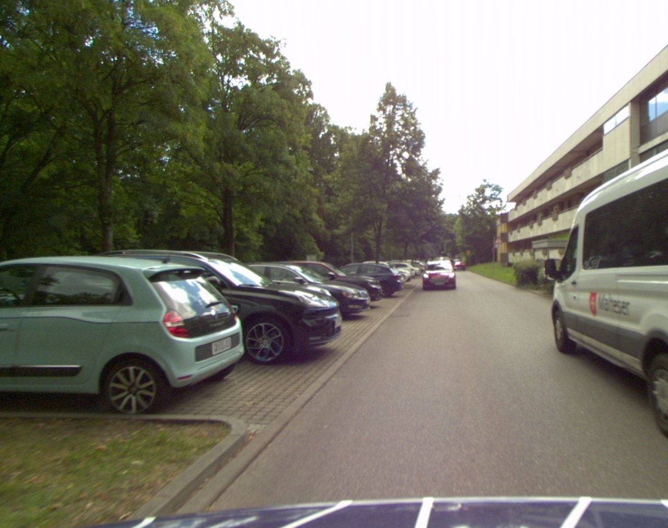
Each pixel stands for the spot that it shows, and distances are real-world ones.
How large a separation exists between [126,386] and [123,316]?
673 millimetres

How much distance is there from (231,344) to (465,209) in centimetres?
7500

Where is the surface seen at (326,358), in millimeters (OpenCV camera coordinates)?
(-37, 1637, 8222)

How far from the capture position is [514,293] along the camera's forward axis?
70.5ft

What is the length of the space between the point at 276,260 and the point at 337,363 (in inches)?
1748

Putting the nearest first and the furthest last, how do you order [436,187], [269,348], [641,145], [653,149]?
1. [269,348]
2. [653,149]
3. [641,145]
4. [436,187]

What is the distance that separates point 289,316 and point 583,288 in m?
4.23

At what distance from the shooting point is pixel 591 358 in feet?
17.2

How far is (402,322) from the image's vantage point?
12.8 meters

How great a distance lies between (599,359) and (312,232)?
5757cm

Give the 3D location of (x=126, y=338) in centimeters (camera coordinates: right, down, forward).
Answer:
(-186, 70, 488)

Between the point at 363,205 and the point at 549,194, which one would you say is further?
the point at 549,194

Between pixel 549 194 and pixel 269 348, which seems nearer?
pixel 269 348

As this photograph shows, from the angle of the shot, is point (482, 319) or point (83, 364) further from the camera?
point (482, 319)

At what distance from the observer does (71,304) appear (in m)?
5.33

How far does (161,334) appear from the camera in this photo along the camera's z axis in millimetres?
4933

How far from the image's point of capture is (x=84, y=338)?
4956mm

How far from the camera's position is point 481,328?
36.0 ft

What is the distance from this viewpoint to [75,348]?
16.2 ft

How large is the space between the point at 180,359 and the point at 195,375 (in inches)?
11.3

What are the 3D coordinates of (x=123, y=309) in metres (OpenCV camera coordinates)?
(-1.94, 0.44, 5.04)

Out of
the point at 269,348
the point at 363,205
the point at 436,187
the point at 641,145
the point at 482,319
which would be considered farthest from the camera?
the point at 436,187

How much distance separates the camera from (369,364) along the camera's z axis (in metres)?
7.69
